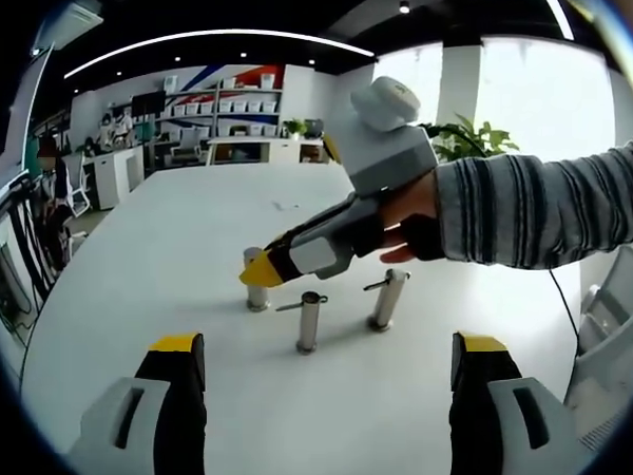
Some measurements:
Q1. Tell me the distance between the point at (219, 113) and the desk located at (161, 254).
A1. The estimated distance from the desk located at (161, 254) to the point at (219, 113) is 470.6cm.

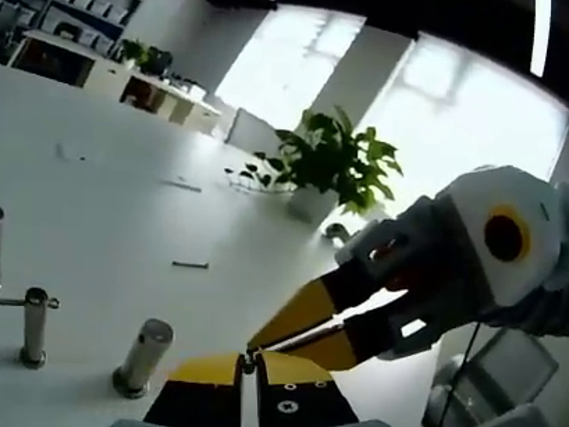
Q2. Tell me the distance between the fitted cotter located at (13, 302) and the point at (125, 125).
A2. The estimated distance from the point at (125, 125) to the fitted cotter located at (13, 302) is 69.6cm.

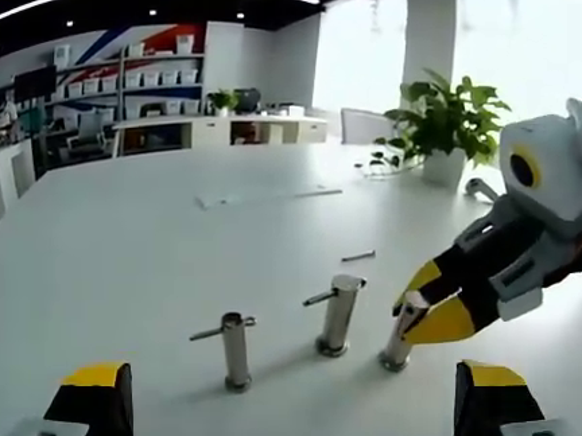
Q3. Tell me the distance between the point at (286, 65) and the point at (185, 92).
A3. The estimated distance from the point at (185, 92) to the point at (286, 65) is 182.9cm.

